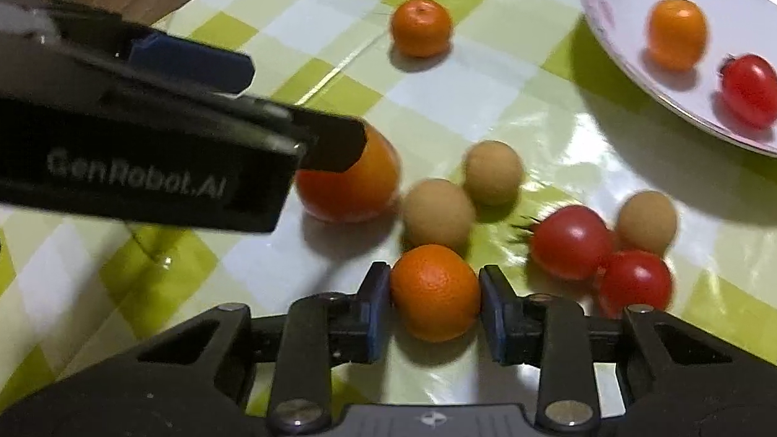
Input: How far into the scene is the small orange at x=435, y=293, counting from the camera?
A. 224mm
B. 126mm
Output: B
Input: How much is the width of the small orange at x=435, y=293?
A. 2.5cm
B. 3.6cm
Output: A
